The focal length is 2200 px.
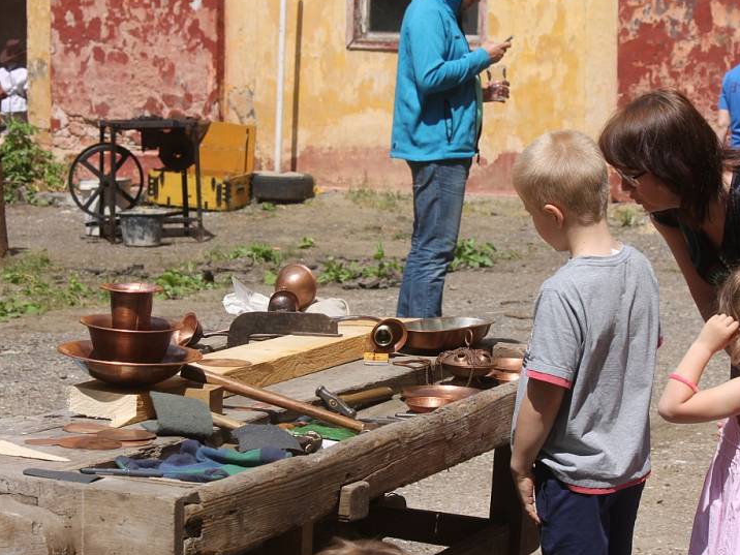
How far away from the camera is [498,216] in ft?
70.2

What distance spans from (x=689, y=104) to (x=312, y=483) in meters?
1.25

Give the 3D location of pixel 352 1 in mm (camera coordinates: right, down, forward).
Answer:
(-177, -2861, 22842)

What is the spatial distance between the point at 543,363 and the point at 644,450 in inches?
17.4

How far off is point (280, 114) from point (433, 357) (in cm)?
1642

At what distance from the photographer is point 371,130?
23.0m

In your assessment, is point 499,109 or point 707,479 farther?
point 499,109

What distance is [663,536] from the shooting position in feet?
26.5

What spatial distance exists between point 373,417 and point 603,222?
3.65 ft

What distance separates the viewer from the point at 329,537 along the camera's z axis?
6.05 m

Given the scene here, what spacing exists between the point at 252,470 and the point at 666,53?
17315mm

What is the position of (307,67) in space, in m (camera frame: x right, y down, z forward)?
(-0.66, -2.21, 23.26)

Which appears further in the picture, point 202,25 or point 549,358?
point 202,25

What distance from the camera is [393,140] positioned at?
10.5 metres

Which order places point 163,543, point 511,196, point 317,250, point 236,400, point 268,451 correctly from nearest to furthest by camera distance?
point 163,543 < point 268,451 < point 236,400 < point 317,250 < point 511,196

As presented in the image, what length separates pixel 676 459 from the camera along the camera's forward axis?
9409 mm

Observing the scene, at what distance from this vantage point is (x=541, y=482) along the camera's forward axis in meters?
5.01

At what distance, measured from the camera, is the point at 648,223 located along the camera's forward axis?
20.1 meters

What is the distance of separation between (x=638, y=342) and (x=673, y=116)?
0.51m

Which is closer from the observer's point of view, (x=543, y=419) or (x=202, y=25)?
(x=543, y=419)

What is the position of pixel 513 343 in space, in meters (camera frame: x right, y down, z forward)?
(0.48, 0.22, 7.32)

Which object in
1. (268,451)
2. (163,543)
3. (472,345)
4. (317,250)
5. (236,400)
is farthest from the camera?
(317,250)

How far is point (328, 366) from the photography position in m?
6.54
